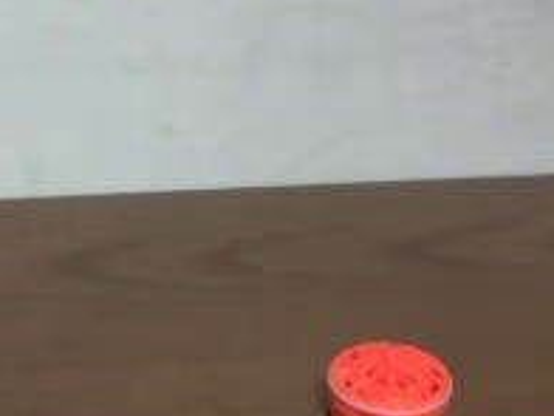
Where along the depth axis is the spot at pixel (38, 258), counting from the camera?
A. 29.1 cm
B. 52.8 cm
B
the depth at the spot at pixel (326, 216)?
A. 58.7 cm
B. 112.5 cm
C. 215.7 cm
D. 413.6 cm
A
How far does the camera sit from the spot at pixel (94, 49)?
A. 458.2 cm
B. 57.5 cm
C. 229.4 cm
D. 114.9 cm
B
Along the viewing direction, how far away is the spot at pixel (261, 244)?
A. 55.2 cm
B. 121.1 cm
A
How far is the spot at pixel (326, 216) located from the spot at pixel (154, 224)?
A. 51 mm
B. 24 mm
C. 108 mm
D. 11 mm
C
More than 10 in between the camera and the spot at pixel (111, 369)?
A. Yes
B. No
A
